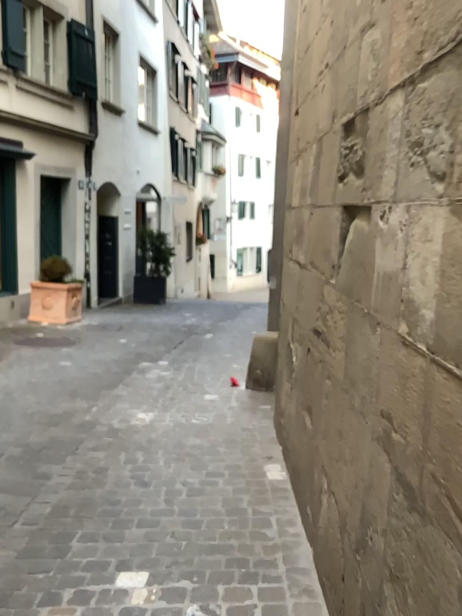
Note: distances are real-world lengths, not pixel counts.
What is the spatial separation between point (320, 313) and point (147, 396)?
8.30 feet

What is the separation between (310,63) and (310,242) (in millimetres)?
992

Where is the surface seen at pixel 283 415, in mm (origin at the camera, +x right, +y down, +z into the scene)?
(288, 590, 3677)

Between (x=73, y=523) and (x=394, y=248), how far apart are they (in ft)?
6.44

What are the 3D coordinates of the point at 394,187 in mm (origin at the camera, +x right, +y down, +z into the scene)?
(411, -304, 1651)

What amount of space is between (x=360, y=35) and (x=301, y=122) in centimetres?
145

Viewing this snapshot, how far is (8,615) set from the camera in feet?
7.32

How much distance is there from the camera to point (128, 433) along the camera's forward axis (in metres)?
4.09

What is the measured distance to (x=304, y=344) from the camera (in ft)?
10.4

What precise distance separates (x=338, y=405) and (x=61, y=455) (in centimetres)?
204

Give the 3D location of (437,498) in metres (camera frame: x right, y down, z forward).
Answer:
(0.38, 0.35, 1.23)

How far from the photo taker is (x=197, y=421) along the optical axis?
4.37 metres

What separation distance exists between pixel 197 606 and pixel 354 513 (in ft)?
2.29

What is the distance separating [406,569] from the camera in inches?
54.8

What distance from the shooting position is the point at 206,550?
2615 mm

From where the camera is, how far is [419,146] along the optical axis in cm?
151

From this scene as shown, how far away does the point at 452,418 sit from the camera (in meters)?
1.16

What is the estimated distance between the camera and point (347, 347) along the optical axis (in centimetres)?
212
